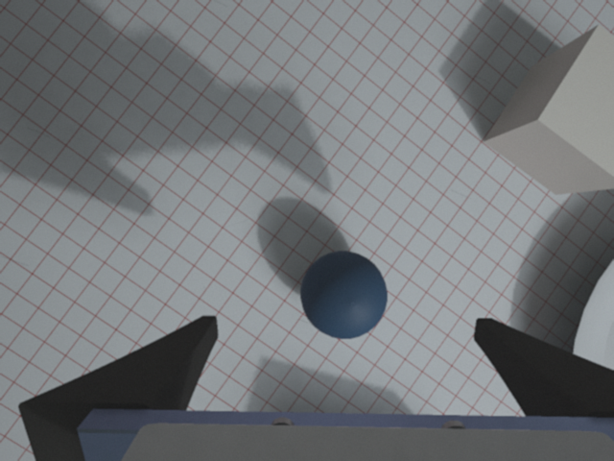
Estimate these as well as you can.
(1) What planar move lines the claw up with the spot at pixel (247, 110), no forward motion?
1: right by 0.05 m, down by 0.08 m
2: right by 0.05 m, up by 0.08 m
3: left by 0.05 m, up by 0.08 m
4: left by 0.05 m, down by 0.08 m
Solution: 3
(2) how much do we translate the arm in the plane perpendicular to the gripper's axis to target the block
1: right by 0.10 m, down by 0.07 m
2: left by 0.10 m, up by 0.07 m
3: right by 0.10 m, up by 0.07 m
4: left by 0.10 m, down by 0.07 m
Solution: 3
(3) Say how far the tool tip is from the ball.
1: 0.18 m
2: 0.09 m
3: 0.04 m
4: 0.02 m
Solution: 4
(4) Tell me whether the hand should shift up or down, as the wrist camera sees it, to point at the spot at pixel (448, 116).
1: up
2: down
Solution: 1
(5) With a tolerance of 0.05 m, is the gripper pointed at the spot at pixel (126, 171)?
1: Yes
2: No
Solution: 2
